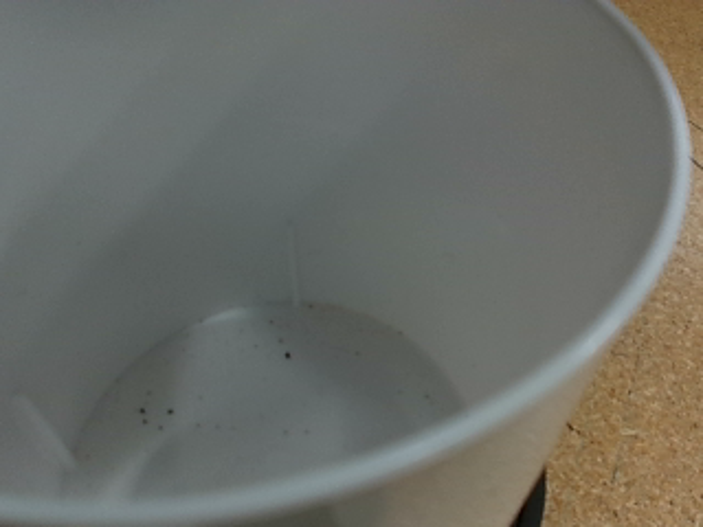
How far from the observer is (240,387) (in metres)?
0.178

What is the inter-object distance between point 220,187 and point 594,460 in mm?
135

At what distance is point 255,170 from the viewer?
170mm

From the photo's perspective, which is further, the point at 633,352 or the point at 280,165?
the point at 633,352

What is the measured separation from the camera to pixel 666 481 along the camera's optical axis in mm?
199

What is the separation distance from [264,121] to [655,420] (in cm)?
15.2

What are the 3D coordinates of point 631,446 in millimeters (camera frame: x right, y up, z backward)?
(82, -56, -207)

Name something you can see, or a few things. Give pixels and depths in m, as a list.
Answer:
- table [660,352]: 0.233 m

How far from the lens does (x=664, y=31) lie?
40.9cm

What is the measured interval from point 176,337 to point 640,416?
0.475ft

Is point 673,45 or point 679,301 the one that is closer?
point 679,301

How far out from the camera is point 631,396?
8.65 inches

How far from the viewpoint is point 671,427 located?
21.3 cm

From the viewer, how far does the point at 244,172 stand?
170 mm

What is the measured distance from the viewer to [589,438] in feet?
0.681

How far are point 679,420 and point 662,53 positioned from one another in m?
0.255

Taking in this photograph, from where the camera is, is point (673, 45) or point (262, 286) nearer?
point (262, 286)

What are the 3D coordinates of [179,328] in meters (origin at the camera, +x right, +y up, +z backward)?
(-0.051, -0.018, -0.187)
